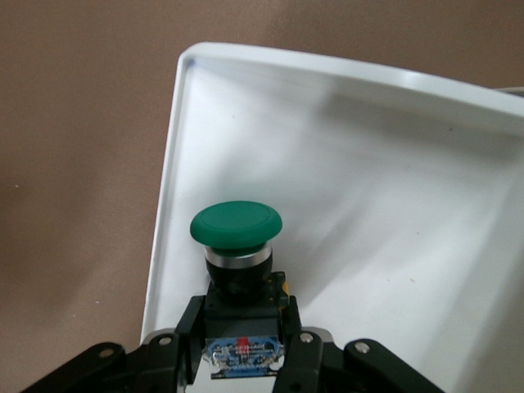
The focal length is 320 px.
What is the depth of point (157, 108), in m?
0.218
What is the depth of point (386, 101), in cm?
13.9
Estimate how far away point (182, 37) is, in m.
0.205
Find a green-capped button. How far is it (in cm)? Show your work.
Location: (235, 224)
Edge pixels: (191, 225), (282, 225)
Size in pixels = 282 - 191 = 91 px
True size: about 3.8 cm
Depth = focal length * true size / size in pixels = 320 * 3.8 / 91 = 13.4 cm
